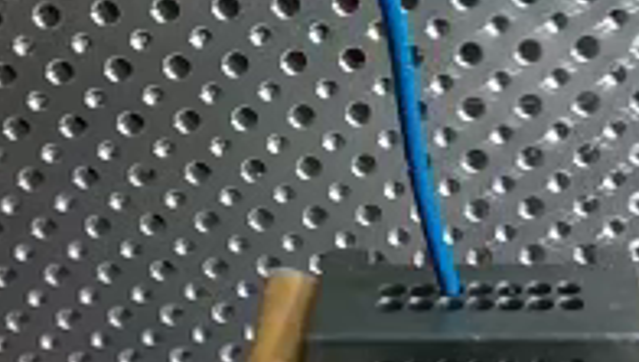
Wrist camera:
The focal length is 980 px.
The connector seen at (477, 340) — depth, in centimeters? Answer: about 9.7 centimeters
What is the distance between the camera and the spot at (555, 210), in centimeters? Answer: about 33.9 centimeters
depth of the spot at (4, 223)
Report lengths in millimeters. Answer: about 383 millimeters
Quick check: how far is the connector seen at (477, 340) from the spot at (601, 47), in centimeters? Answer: about 23.6 centimeters
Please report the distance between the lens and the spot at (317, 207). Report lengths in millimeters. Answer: about 361 millimeters
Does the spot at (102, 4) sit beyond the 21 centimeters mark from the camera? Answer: yes
